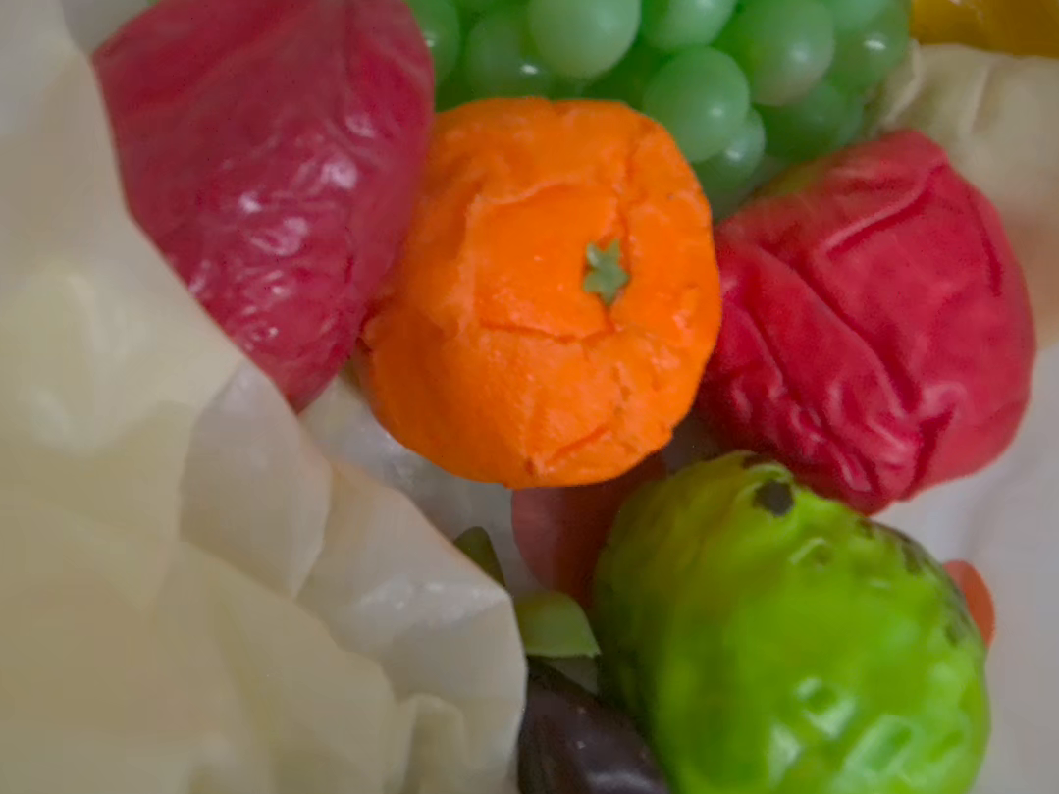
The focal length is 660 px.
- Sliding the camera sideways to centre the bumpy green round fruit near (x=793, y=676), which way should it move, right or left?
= right
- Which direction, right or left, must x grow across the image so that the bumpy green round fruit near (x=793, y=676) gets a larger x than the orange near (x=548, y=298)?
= right
